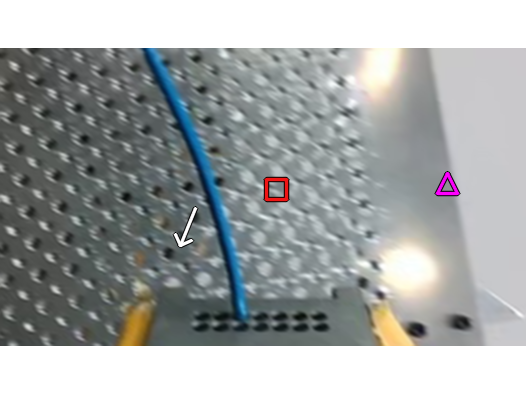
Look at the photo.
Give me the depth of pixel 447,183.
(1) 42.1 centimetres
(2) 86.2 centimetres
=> (1)
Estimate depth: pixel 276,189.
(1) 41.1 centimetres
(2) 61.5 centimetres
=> (1)
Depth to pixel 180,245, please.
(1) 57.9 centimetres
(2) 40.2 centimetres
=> (2)
